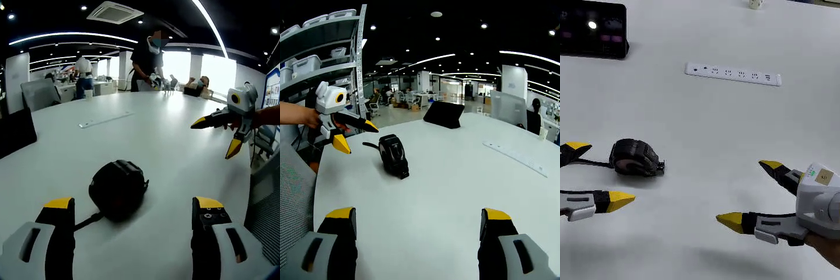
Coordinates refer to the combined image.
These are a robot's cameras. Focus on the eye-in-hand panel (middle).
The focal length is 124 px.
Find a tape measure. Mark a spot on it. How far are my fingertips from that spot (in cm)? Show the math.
Where the fingertips would meet: pixel (422, 204), depth ≈ 12.5 cm
Tape measure: pixel (394, 154), depth ≈ 29.0 cm
Forward = object depth - fingertip depth = 29.0 - 12.5 = 16.5 cm
Right of the fingertips ≈ -6.4 cm
Down from the fingertips ≈ -4.6 cm
Distance = √(forward² + right² + down²) = √(16.5² + (-6.4)² + (-4.6)²) = 18.3 cm
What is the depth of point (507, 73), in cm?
260.0
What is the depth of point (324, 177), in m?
0.293
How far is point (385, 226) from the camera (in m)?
0.180
